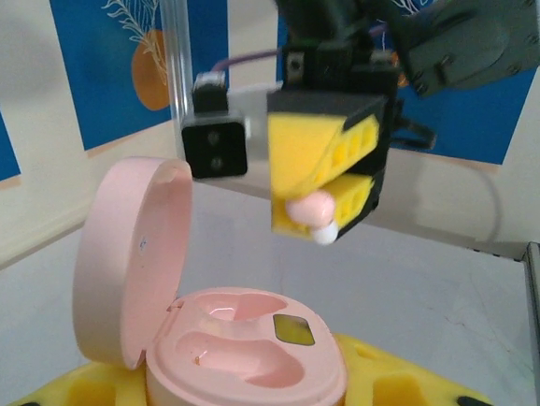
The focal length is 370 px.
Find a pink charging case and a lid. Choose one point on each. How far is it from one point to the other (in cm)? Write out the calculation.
Pink charging case: at (246, 371), depth ≈ 6.8 cm
Lid: at (130, 262), depth ≈ 5.5 cm
Gap in the image plane ≈ 2.8 cm
Depth gap = 6.8 - 5.5 = 1.3 cm
Total distance = √(gap in the image plane² + depth gap²) = √(2.8² + 1.3²) = 3.1 cm
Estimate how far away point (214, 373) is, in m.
0.06
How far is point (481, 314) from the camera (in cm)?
47.6
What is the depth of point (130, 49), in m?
0.71
